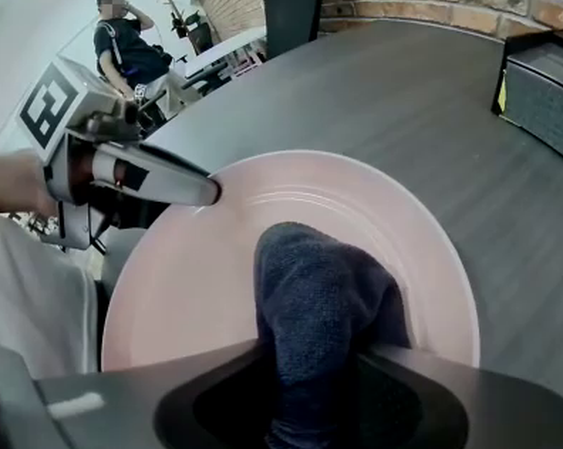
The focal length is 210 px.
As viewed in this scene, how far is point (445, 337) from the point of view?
0.072 meters

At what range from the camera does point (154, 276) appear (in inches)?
7.24

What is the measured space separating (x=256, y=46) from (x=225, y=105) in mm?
1032

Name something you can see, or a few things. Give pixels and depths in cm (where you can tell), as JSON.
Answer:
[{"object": "dark blue cloth", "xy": [310, 304], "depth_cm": 8.7}, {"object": "person", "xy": [131, 40]}]

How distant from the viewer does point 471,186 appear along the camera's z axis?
4.79 inches

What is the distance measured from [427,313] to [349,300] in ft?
0.137

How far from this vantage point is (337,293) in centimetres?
9.0

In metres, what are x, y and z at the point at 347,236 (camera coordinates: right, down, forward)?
(0.043, 0.008, 0.135)

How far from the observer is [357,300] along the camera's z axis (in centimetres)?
9.1

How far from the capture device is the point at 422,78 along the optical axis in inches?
8.48

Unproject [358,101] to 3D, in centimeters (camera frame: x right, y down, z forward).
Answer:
(9.1, -15.3, 23.2)

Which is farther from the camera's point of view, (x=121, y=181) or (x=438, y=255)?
(x=121, y=181)

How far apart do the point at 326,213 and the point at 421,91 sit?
211 mm

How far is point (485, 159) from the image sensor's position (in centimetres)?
12.6

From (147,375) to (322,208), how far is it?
0.448ft

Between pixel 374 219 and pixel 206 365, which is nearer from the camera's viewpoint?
pixel 206 365

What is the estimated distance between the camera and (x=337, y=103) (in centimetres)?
24.6

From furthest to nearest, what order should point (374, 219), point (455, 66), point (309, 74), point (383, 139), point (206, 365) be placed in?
point (309, 74) → point (455, 66) → point (383, 139) → point (374, 219) → point (206, 365)
